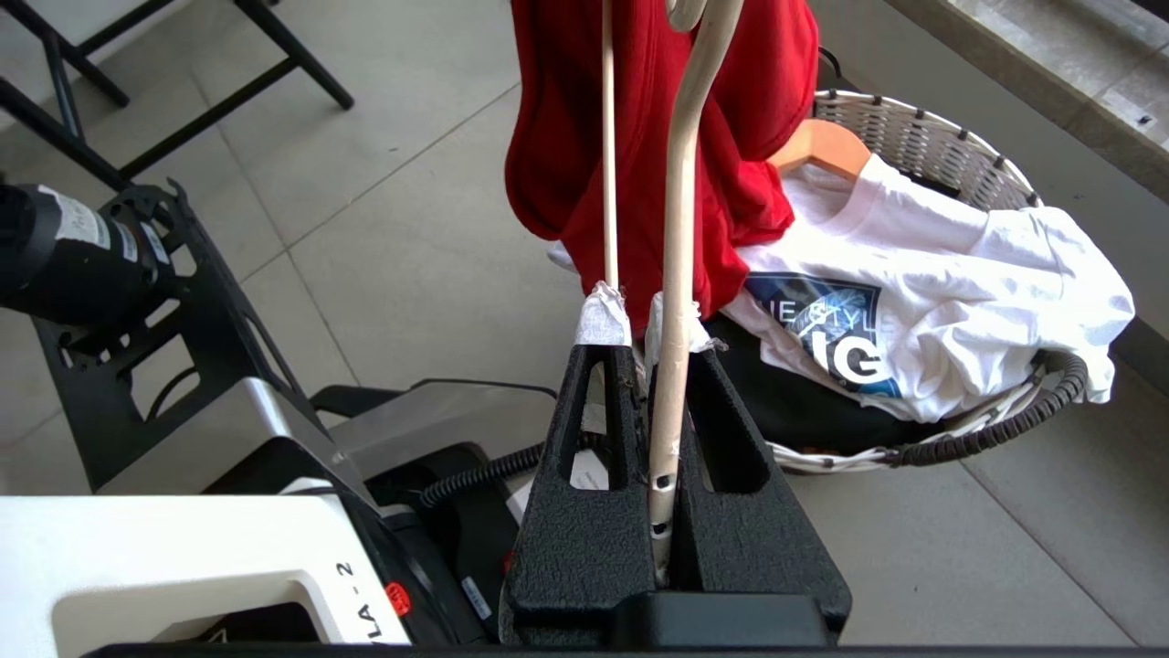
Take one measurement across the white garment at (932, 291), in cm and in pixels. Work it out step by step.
Actual size ≈ 18.4 cm
Opposite edges: (896, 416), (959, 202)
Size in the image = √((959 - 896)² + (416 - 202)²) = 223 px
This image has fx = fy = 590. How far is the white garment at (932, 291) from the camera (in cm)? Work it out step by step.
Distance = focal length × actual size / size in the image = 590 × 18.4 / 223 = 48.7 cm
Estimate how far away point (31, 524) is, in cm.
21.3
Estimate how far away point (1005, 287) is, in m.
0.442
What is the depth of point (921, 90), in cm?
73.6
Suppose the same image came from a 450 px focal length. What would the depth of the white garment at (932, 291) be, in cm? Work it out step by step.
Distance = focal length × actual size / size in the image = 450 × 18.4 / 223 = 37.1 cm
